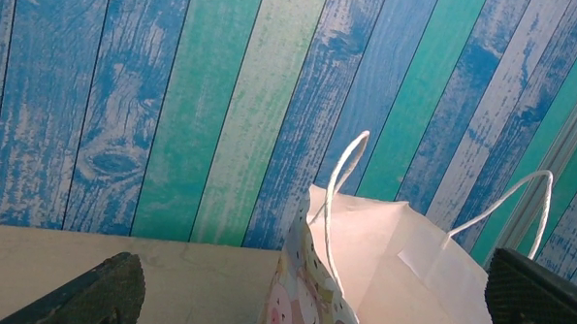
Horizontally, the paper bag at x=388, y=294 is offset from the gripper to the right.
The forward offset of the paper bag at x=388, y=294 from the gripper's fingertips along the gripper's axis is 203 millimeters.
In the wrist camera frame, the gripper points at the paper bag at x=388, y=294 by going down.
